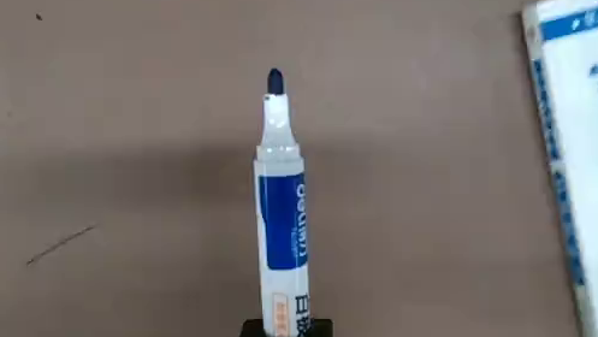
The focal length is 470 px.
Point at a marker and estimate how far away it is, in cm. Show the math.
Location: (279, 165)
Edges: (260, 267), (307, 264)
Apparent span = √((307 - 260)² + (267 - 264)²) = 47 px
True span ≈ 1.3 cm
Depth = focal length · true span / apparent span = 470 · 1.3 / 47 = 13.0 cm
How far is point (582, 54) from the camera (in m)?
0.209
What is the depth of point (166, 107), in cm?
22.8
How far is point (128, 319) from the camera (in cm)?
24.1
